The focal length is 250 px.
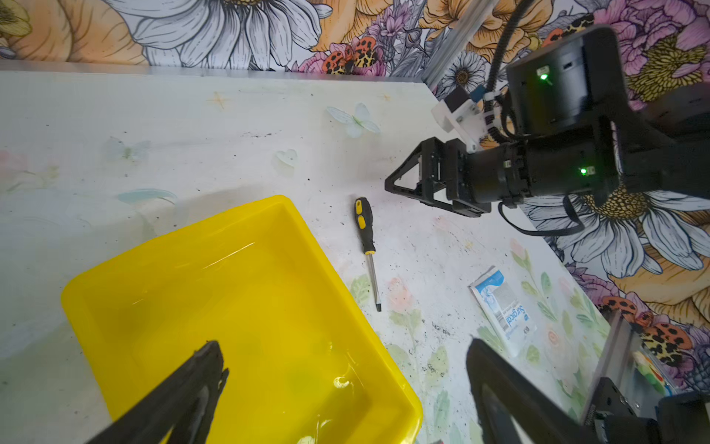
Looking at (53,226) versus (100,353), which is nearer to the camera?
(100,353)

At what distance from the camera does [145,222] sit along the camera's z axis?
273mm

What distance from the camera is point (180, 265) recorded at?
0.765ft

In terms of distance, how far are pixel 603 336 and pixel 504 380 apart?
655 millimetres

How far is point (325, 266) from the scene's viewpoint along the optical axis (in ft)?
0.815

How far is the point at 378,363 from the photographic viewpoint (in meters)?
0.232

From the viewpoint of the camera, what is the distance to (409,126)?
581 mm

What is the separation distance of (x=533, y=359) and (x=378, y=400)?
304mm

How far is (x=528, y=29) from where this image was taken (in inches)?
22.60

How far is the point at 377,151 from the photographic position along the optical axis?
0.491m

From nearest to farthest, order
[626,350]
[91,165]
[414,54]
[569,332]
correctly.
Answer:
[91,165]
[569,332]
[626,350]
[414,54]

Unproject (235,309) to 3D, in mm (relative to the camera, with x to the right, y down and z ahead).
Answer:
(-118, 94, 263)

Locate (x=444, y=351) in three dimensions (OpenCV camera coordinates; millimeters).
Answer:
(134, 177, 342)

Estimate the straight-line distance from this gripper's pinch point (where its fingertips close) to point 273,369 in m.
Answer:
0.198

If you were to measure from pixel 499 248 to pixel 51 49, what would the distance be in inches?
30.20

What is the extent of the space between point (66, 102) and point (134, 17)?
0.464 ft

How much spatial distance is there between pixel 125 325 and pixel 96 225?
106 mm

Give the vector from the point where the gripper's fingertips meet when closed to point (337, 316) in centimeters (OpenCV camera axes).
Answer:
(-0.9, 4.9, 16.6)

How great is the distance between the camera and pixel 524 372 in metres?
0.379

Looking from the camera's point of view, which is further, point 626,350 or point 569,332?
point 626,350

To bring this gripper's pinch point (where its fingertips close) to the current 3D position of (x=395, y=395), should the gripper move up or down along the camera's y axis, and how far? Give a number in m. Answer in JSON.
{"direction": "down", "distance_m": 0.106}

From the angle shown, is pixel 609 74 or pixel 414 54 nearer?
pixel 609 74

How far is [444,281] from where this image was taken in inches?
15.85

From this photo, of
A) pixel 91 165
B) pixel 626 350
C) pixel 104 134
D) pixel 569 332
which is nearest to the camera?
pixel 91 165

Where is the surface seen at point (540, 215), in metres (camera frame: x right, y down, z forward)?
(0.502, 0.004, 0.644)

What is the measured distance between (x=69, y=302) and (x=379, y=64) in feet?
2.243

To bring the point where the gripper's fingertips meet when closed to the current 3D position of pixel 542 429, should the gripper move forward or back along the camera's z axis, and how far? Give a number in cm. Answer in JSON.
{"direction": "back", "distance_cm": 3.3}
